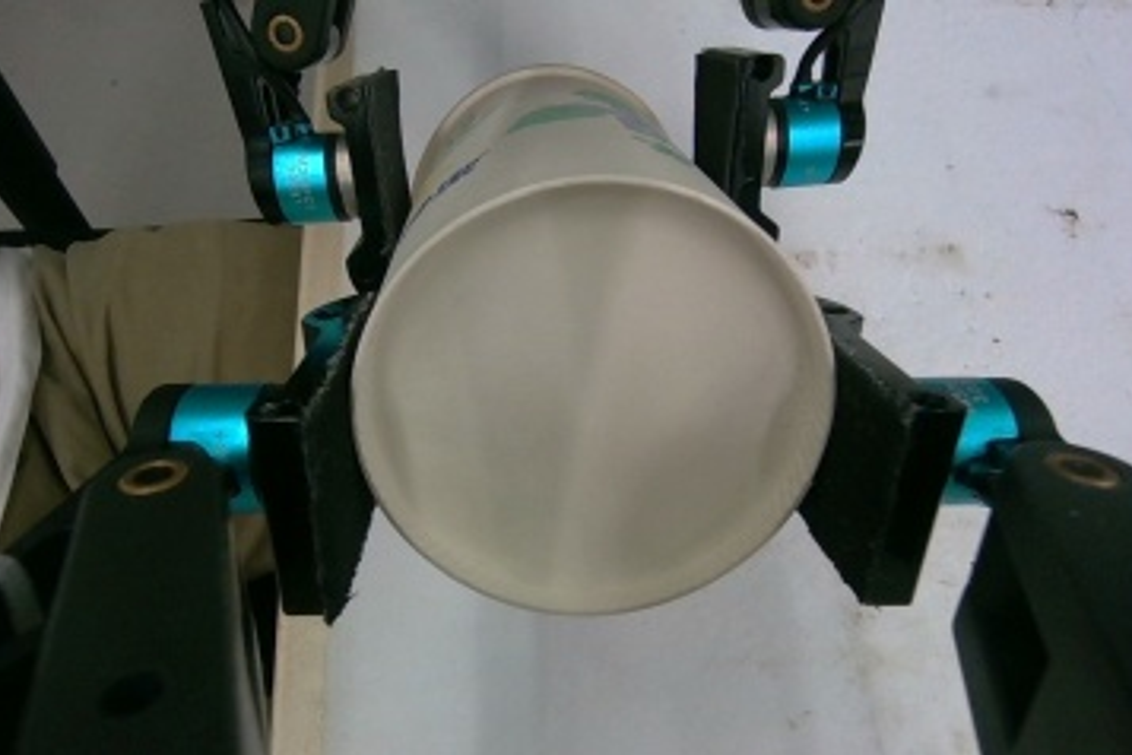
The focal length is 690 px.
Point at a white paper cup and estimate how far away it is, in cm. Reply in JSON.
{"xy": [591, 375], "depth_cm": 7.8}
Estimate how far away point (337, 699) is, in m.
0.18
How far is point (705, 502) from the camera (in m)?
0.09
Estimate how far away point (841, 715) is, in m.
0.18
